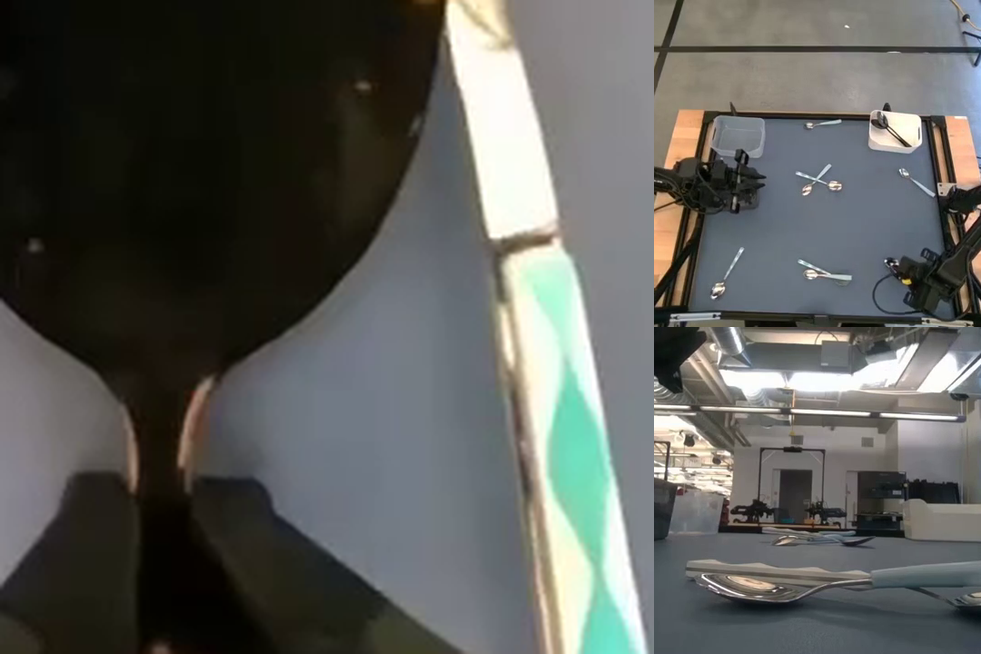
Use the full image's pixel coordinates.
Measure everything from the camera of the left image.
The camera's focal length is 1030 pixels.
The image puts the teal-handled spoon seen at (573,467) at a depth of 10.9 centimeters.
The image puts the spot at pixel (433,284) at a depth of 10.3 centimeters.
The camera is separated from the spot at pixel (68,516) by 8.7 centimeters.
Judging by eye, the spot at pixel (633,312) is 10.9 centimeters from the camera.
